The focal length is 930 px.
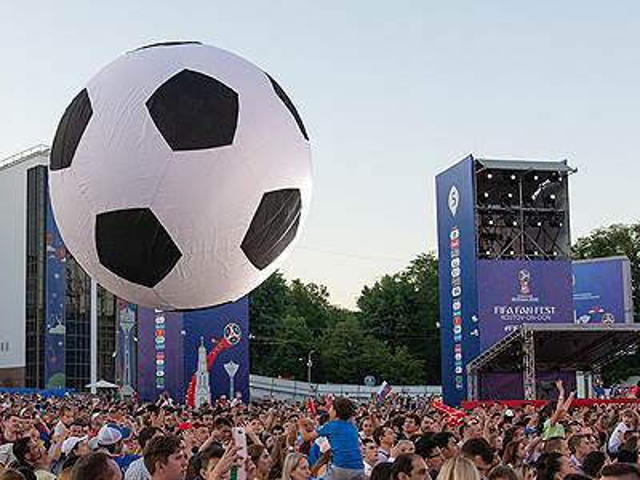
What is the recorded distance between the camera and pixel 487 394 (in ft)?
123

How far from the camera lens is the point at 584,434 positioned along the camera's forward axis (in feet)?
36.4

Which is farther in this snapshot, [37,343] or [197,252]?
[37,343]

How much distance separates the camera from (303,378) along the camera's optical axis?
66214 millimetres

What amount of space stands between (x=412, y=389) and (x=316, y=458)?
4249 centimetres

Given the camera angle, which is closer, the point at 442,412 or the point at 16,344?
the point at 442,412

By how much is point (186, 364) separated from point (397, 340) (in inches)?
1451

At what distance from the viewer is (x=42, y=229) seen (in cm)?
4965

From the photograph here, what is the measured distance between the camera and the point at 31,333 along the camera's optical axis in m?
49.0

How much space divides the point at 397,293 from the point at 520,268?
3269cm

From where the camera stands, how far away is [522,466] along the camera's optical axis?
8.57 metres

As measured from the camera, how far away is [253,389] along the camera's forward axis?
50.7 meters

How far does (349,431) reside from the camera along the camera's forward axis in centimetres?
761

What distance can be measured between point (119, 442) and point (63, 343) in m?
39.4

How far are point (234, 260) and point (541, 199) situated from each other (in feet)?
113

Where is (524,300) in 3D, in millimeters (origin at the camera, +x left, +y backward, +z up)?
(-7822, -37390, -2371)

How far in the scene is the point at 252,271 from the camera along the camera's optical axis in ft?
21.4

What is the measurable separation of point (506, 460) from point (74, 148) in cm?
505

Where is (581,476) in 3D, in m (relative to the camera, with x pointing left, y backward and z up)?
(-1.48, -5.46, -1.35)

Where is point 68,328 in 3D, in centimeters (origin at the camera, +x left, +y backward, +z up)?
(1349, -4885, -474)

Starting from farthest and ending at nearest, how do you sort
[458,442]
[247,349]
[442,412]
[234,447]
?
[247,349]
[442,412]
[458,442]
[234,447]

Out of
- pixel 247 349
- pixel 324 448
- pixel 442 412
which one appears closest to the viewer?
pixel 324 448

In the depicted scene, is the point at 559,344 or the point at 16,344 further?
the point at 16,344
